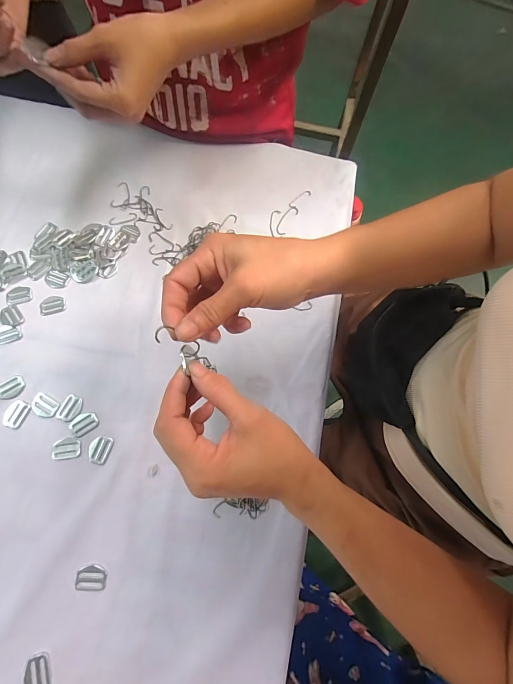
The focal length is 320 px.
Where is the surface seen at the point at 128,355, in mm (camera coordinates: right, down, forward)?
(-168, 17, 415)

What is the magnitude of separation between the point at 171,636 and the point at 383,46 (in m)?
1.09

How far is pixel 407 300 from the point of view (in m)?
0.34

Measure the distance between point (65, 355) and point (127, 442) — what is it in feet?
0.47

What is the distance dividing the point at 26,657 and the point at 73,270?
0.44m

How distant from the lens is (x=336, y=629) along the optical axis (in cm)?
54.5

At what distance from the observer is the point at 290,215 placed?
0.48 meters

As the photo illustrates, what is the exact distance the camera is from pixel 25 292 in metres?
0.43

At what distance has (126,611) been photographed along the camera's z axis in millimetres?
332

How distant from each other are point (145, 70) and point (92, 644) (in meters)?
0.57

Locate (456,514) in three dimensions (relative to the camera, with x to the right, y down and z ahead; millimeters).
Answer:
(211, 181, 332)

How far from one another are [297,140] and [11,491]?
124.3cm

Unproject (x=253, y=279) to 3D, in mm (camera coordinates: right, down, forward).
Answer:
(-2, -40, 204)

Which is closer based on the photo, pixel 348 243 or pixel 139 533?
pixel 348 243

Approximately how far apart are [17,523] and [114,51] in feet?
1.60

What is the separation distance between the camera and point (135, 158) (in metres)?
0.48

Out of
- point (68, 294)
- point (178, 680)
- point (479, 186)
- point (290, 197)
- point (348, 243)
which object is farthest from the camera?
point (290, 197)

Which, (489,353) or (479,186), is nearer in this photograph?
(489,353)

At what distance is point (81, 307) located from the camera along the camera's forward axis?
430 millimetres

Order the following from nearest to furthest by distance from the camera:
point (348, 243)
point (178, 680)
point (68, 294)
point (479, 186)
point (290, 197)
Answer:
point (348, 243), point (479, 186), point (178, 680), point (68, 294), point (290, 197)

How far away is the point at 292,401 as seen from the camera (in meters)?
0.40

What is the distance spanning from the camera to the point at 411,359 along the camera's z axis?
355mm

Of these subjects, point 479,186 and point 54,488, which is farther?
point 54,488
